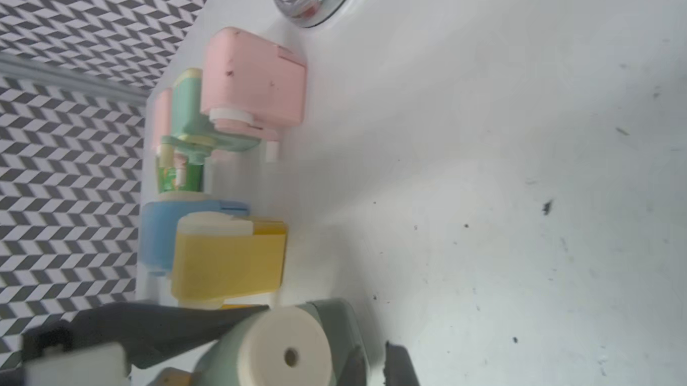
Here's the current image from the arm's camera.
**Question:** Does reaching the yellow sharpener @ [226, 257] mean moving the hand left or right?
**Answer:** Left.

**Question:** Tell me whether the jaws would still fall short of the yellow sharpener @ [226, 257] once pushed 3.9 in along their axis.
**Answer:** Yes.

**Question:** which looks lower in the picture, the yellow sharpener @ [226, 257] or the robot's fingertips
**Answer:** The robot's fingertips.

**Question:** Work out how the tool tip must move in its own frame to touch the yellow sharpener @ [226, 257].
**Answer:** 4.0 in left / 3.8 in down / 5.8 in forward.

